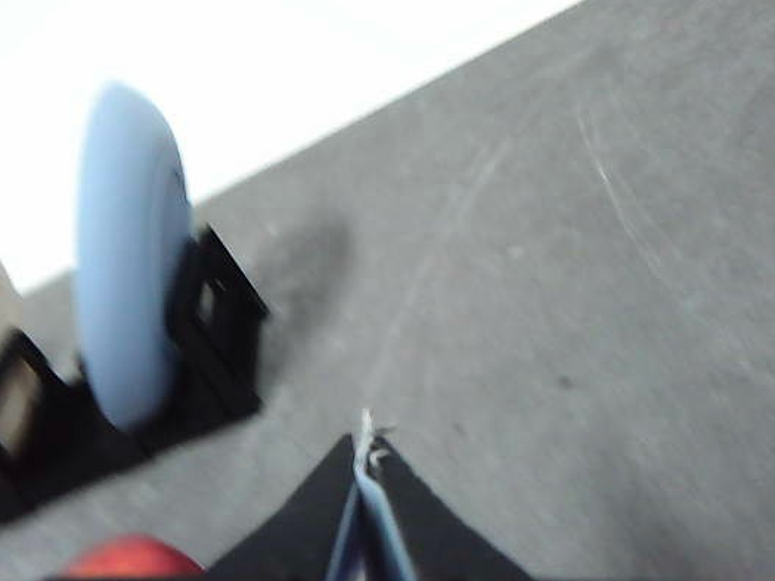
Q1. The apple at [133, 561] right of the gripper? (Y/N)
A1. N

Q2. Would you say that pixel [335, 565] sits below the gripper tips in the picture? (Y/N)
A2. Y

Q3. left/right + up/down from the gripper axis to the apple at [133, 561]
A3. left by 0.086 meters; down by 0.101 meters

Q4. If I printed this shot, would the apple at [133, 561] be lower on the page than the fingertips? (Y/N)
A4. Y

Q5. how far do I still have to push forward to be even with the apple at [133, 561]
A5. 0.086 meters

